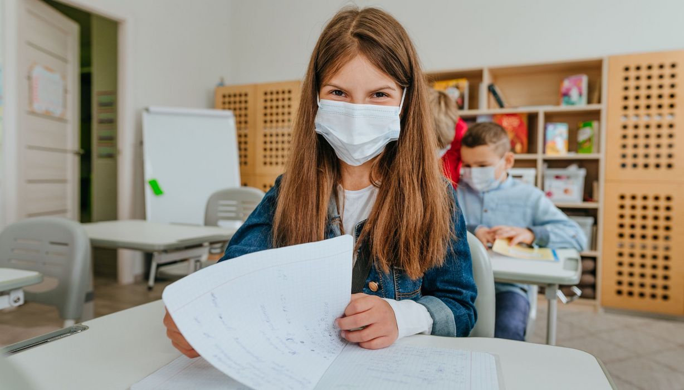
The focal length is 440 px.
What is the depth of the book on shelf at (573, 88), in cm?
329.7
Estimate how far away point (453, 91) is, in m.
3.57
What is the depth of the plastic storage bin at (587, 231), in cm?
315.4
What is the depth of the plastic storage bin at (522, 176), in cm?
325.4
